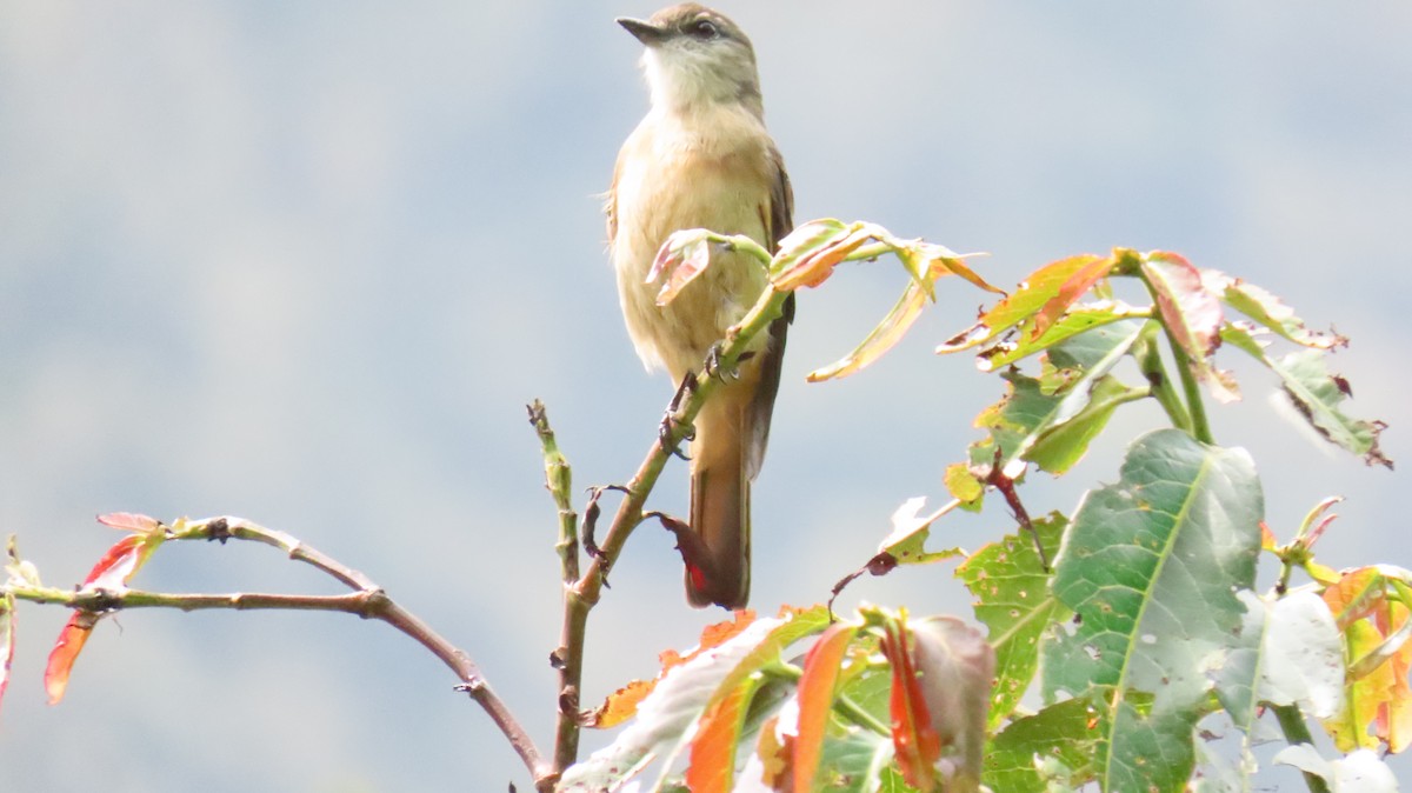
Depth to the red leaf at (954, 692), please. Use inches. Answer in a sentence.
The red leaf at (954, 692) is at a depth of 19.0 in.
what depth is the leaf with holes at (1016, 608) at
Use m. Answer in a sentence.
From where the picture was taken, the leaf with holes at (1016, 608) is about 0.614 m away.
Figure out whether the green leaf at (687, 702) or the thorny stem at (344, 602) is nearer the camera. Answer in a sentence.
Between the thorny stem at (344, 602) and the green leaf at (687, 702), the lens is nearest to the green leaf.
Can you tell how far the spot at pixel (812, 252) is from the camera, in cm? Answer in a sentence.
The spot at pixel (812, 252) has a depth from the camera of 56.4 cm.
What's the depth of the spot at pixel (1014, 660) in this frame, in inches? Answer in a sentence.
The depth of the spot at pixel (1014, 660) is 24.3 in.
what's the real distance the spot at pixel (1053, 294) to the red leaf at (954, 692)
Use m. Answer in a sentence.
The real-world distance between the spot at pixel (1053, 294) and the red leaf at (954, 692) is approximately 0.123 m.
